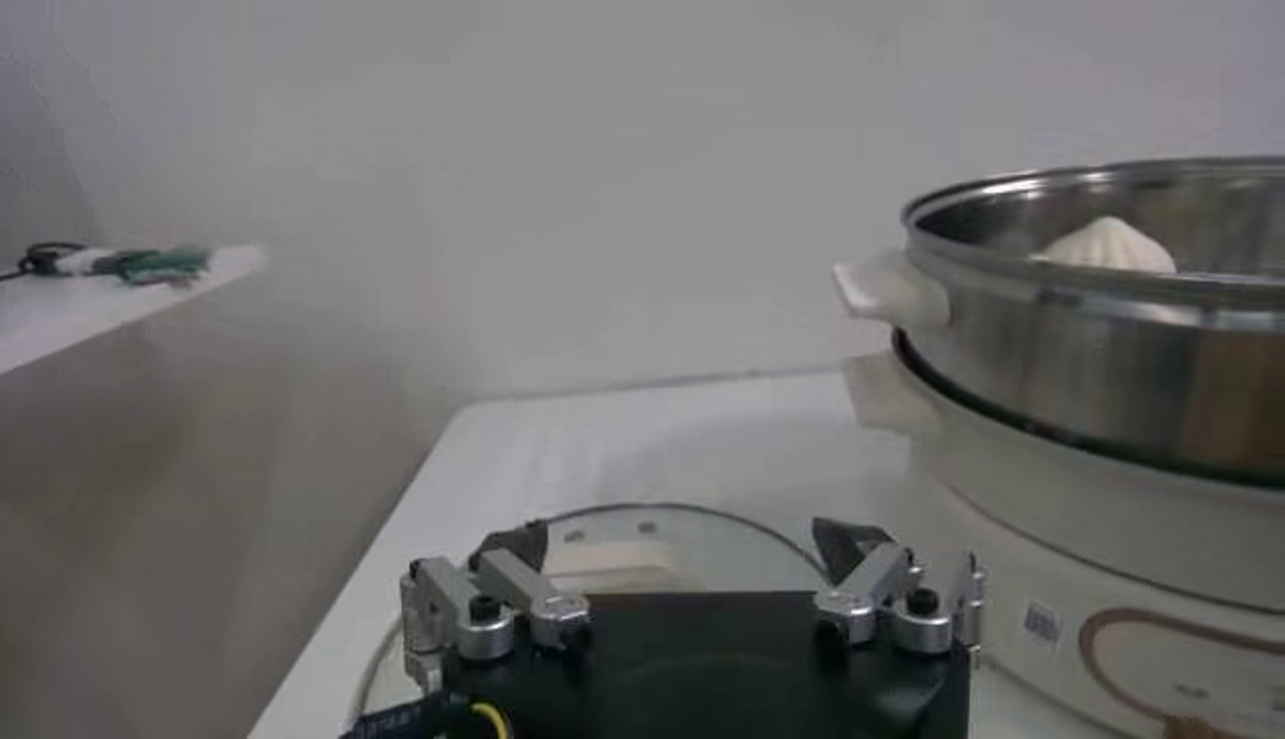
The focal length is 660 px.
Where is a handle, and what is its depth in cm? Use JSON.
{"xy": [890, 294], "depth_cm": 31.6}
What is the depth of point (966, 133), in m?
0.62
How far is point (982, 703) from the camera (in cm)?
32.1
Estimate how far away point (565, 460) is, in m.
0.59
